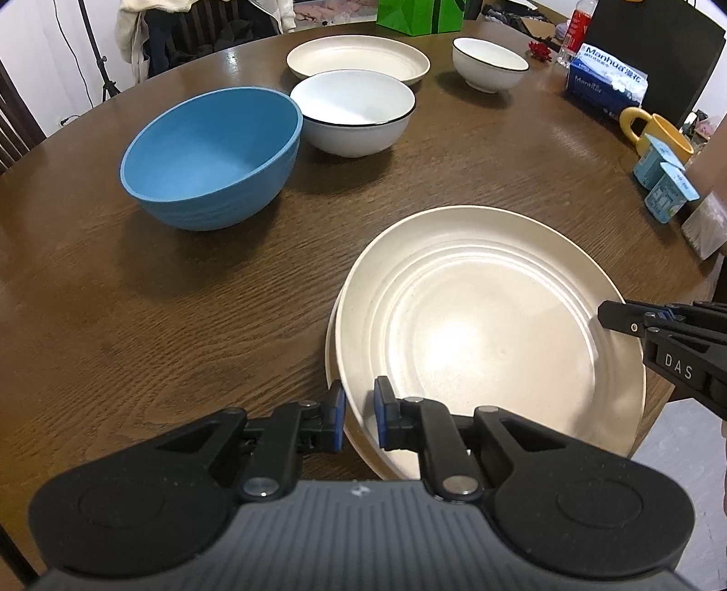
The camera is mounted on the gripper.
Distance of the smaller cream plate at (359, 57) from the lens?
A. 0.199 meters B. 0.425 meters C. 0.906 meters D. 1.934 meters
B
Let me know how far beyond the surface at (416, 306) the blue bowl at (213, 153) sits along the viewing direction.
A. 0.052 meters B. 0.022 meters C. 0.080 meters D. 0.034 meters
C
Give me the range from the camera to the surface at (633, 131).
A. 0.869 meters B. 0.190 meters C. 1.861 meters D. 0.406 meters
D
